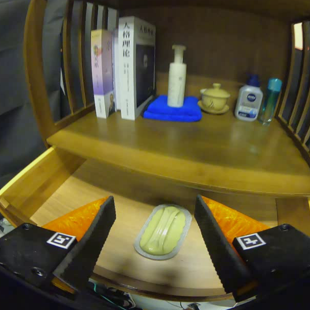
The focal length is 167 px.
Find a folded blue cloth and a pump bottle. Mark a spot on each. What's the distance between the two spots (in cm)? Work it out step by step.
Folded blue cloth: pixel (172, 110), depth ≈ 37.4 cm
Pump bottle: pixel (177, 78), depth ≈ 38.3 cm
Gap across the image ≈ 9.3 cm
Depth gap = 38.3 - 37.4 = 0.9 cm
Distance = √(gap across the image² + depth gap²) = √(9.3² + 0.9²) = 9.3 cm
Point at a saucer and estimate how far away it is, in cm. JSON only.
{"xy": [221, 111], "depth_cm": 40.9}
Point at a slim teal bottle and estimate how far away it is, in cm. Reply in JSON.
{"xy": [270, 99], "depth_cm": 35.2}
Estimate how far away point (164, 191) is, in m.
0.32
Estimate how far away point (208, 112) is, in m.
0.43
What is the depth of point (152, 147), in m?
0.28
